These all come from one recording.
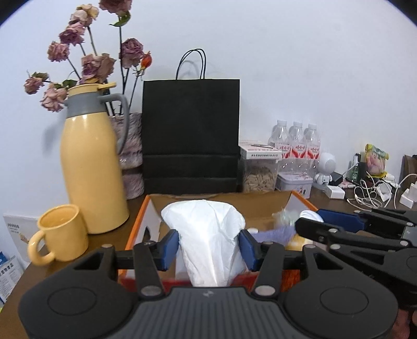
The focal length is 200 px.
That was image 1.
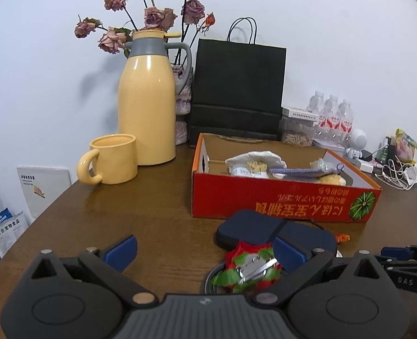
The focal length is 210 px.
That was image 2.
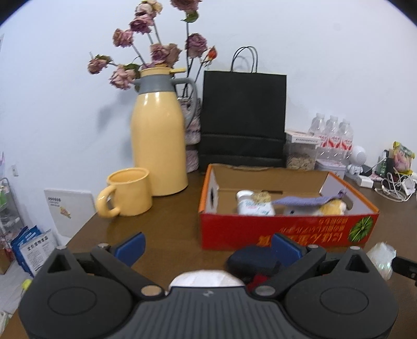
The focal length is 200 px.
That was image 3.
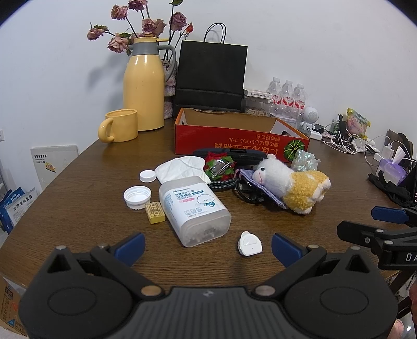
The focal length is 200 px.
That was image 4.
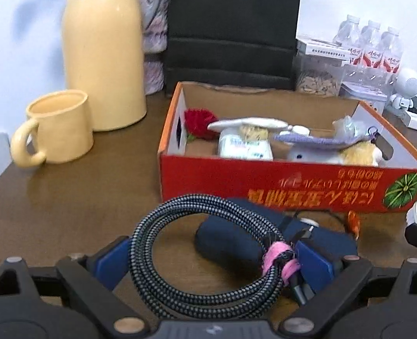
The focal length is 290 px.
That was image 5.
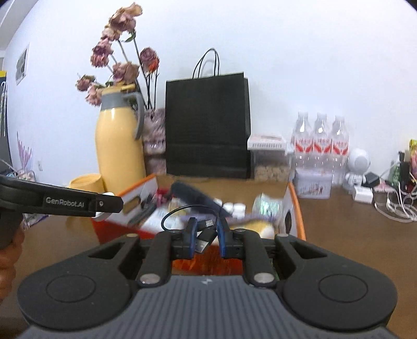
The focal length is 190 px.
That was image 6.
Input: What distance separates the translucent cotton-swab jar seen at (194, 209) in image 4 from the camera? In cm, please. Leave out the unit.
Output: 21.9
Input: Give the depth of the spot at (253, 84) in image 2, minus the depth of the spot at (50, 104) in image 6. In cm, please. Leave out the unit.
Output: -37.9
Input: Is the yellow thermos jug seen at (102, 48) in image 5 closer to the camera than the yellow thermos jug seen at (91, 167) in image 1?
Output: no
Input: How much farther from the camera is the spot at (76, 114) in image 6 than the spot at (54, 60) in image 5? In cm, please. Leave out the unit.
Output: 20.3
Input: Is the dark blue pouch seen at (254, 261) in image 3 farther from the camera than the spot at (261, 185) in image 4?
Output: no
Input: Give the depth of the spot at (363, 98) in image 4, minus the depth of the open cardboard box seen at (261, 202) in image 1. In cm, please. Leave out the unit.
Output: 33.2
